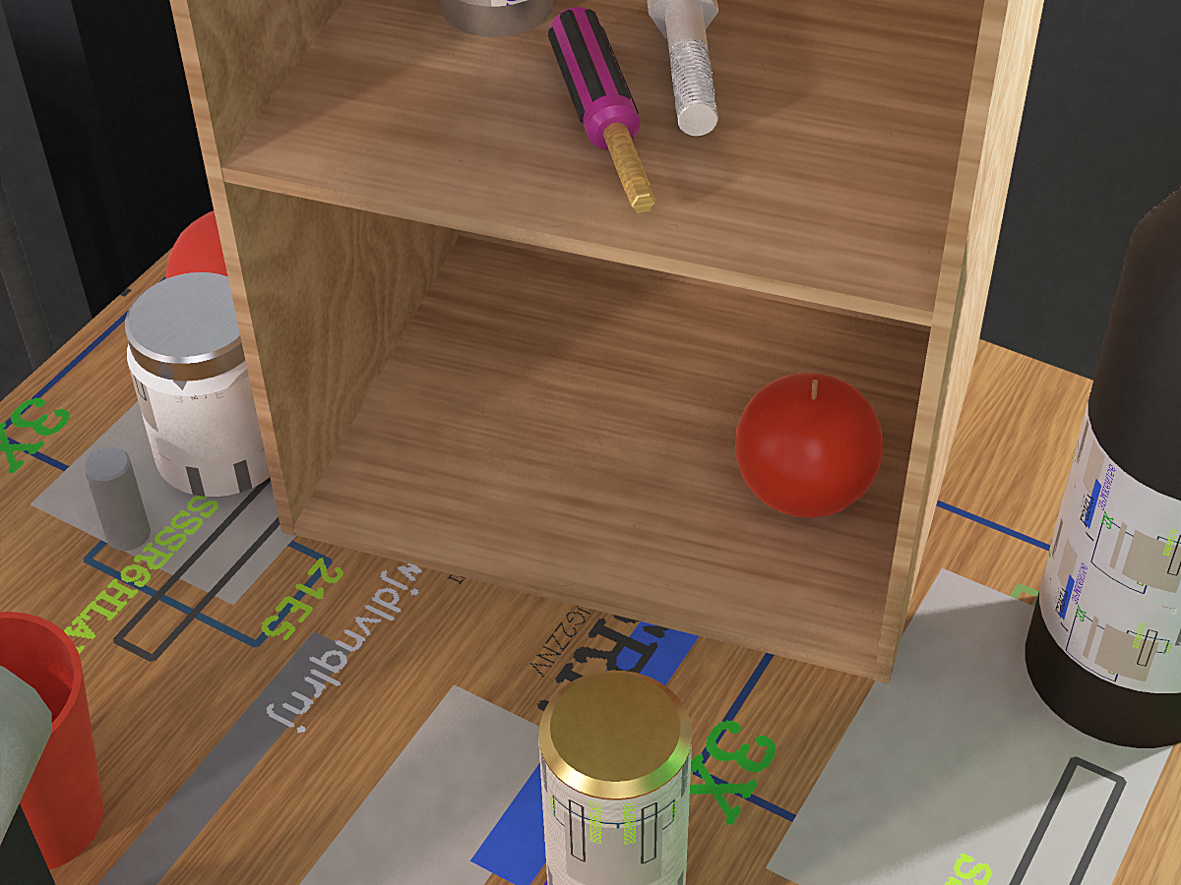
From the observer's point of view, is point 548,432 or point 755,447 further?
point 548,432

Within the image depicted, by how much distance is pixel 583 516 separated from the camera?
87.2cm

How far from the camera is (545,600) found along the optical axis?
0.847 m

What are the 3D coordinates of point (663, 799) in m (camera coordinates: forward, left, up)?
(0.634, -0.025, -0.122)

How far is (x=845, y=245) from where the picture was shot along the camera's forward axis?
2.227 feet

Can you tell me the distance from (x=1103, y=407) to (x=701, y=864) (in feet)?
0.799

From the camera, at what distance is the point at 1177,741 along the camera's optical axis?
78.8 cm

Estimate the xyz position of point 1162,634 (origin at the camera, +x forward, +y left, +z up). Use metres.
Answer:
(0.731, -0.225, -0.076)

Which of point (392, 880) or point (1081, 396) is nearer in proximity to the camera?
point (392, 880)

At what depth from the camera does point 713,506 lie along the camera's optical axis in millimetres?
875

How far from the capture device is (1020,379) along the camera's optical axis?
939mm

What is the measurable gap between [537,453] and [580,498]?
3.5 cm

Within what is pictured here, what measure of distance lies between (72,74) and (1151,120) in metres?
1.433

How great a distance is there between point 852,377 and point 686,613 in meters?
0.173

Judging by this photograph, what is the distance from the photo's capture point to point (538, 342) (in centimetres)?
95.3

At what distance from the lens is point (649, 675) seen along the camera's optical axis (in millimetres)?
817
